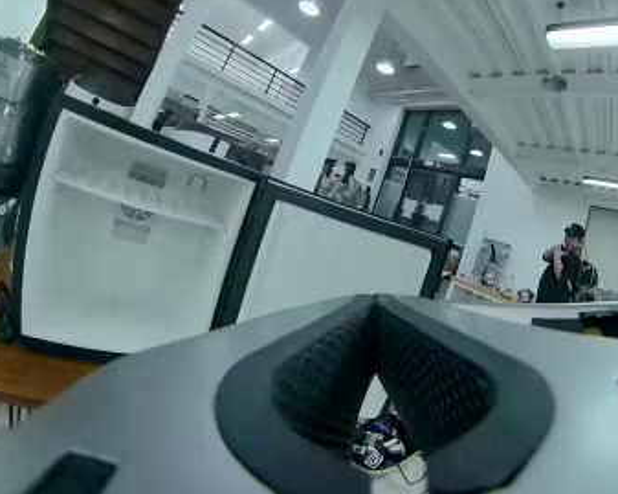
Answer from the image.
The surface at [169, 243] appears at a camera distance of 73.5 centimeters.
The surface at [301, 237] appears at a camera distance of 56.0 centimeters.
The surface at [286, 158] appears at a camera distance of 159.9 centimeters.
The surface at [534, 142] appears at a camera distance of 297.5 centimeters.
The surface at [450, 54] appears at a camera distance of 194.4 centimeters.
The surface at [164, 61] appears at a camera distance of 122.5 centimeters.
